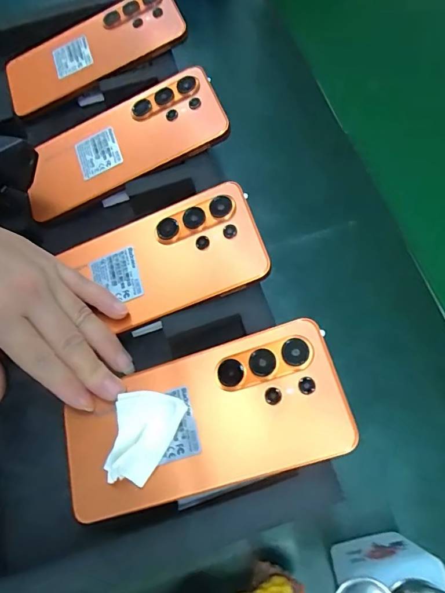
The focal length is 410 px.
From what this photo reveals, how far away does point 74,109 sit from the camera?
37.6cm

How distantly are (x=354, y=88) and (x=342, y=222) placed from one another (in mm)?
943

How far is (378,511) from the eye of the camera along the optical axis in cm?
30.3

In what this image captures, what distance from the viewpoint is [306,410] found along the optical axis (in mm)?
225

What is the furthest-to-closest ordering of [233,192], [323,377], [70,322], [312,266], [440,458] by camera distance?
[312,266] → [440,458] → [233,192] → [70,322] → [323,377]

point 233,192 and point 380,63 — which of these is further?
point 380,63

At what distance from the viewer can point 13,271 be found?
0.793 ft

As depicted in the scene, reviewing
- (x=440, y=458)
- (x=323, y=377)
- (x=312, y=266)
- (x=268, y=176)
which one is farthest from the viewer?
(x=268, y=176)

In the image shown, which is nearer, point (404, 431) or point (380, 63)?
point (404, 431)

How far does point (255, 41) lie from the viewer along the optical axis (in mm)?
499

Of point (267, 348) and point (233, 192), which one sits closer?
point (267, 348)

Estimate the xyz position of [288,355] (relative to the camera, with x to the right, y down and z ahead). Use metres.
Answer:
(0.038, 0.034, 0.235)

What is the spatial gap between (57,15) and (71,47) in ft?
0.239

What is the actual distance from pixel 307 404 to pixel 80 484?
0.476 feet

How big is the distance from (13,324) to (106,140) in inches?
6.89

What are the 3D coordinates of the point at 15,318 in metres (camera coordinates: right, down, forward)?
(-0.119, 0.012, 0.233)

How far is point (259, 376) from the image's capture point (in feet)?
0.777

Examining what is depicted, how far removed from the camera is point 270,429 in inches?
8.99

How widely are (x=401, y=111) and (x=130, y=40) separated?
1.001 metres

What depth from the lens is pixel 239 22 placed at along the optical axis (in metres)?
0.516

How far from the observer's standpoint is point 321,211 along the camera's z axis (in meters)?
0.400

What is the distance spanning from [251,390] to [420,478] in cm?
17.5

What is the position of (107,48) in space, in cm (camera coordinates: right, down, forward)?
(-10.8, -23.2, 38.1)
